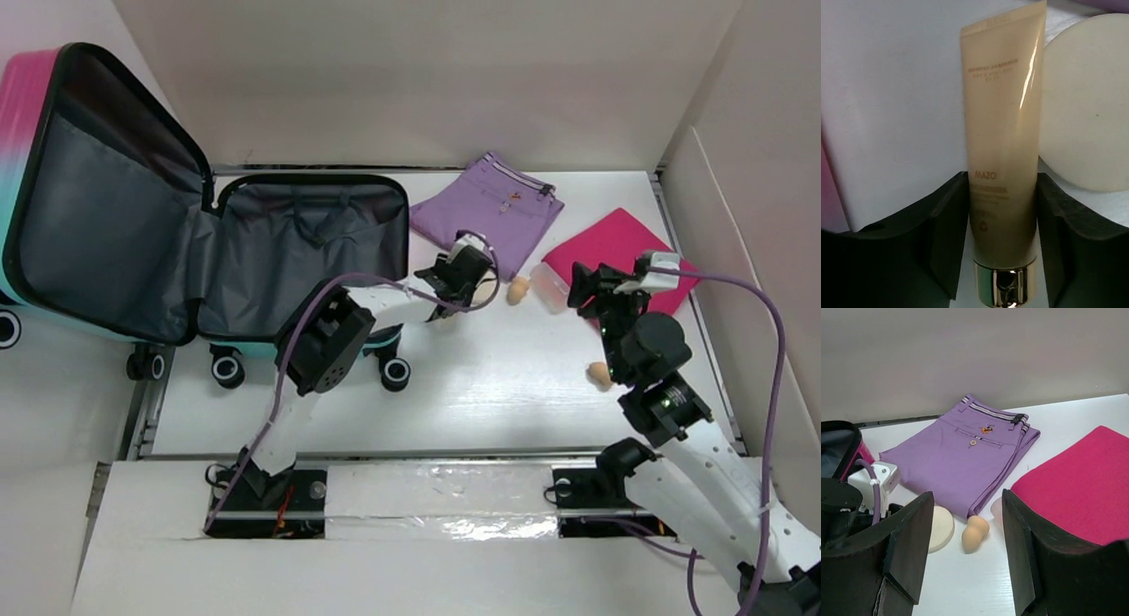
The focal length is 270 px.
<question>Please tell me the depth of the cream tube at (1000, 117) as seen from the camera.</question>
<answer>12.4 cm</answer>
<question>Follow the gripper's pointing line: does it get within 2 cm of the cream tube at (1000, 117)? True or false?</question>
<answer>false</answer>
